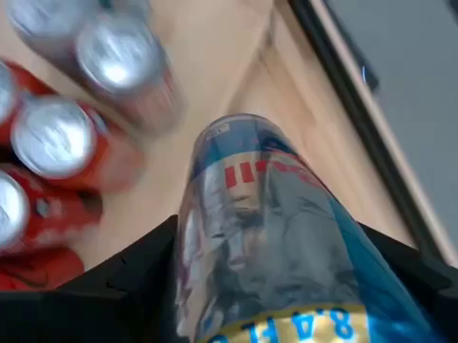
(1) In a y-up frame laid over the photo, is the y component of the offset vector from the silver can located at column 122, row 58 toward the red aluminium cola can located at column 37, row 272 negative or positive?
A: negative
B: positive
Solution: A
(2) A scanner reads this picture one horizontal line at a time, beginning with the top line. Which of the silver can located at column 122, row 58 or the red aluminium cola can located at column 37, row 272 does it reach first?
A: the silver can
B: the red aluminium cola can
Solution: A
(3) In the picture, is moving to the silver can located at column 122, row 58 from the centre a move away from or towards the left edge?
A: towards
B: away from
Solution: A
